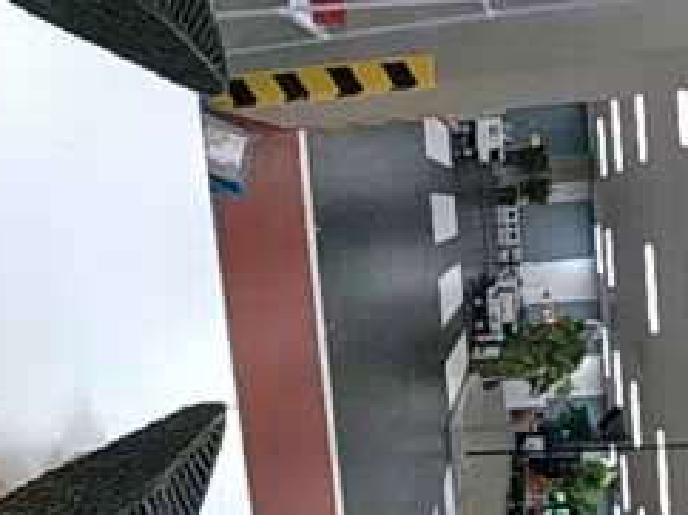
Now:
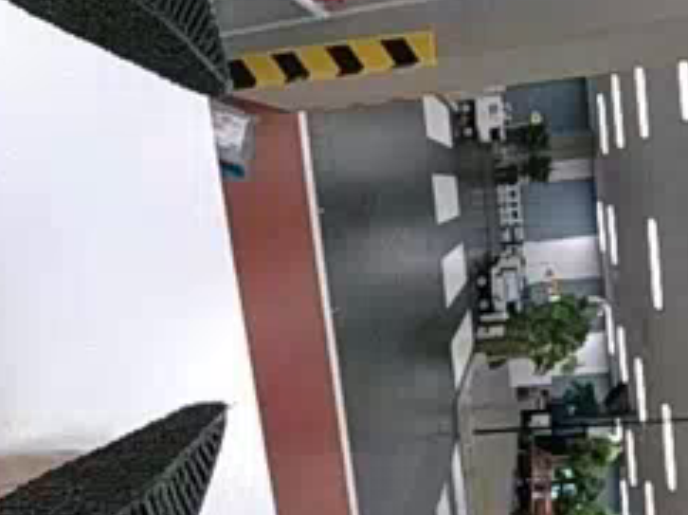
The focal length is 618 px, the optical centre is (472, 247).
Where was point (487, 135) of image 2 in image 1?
[487, 155]
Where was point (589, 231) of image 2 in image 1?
[587, 254]
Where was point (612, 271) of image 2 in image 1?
[609, 294]
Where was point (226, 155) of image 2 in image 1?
[222, 171]
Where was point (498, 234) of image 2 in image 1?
[496, 254]
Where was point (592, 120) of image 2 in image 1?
[591, 144]
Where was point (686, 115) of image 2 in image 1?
[684, 141]
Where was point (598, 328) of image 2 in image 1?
[594, 351]
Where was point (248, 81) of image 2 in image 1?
[249, 99]
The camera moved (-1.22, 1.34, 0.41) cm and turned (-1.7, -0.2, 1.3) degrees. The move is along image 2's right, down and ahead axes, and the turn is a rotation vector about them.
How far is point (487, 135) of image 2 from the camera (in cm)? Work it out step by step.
Same point in image 1: (487, 155)
Lens distortion: small
Without the rotation = (487, 155) rotated by (1.7, 0.2, -1.3) degrees = (487, 136)
Shift in y = 136 - 135 = 1 px, too small to triangulate
Depth: about 991.5 cm
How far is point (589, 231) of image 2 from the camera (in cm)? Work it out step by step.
Same point in image 1: (587, 254)
Lens distortion: small
Without the rotation = (587, 254) rotated by (1.7, 0.2, -1.3) degrees = (589, 233)
Shift in y = 233 - 231 = 2 px, too small to triangulate
Depth: about 999.4 cm
